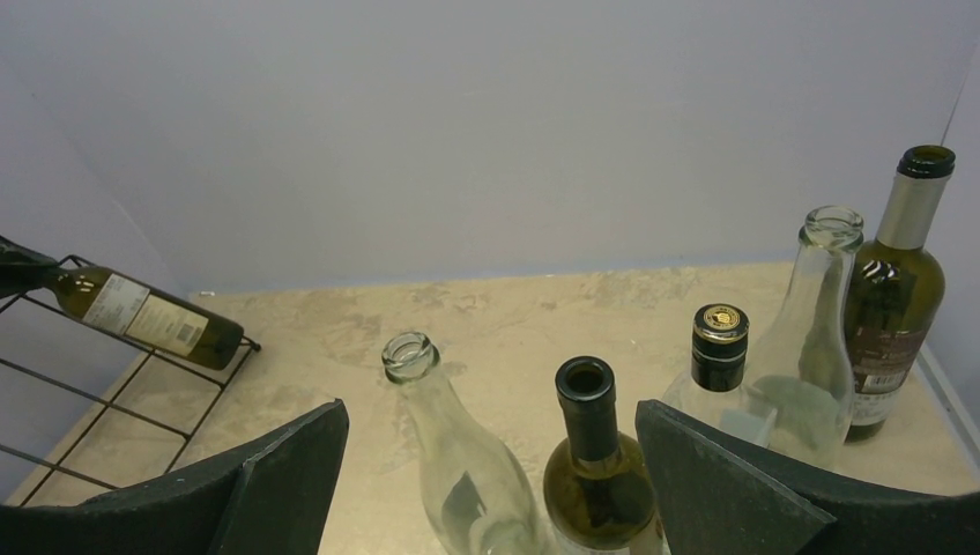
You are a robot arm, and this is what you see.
In the left-right direction, how far is the wine bottle seen at x=896, y=291 from the fingers in centimeters? Positive means left.
-30.2
What's the forward offset of the wine bottle seen at x=896, y=291 from the fingertips along the tool axis in centimeters?
18.3
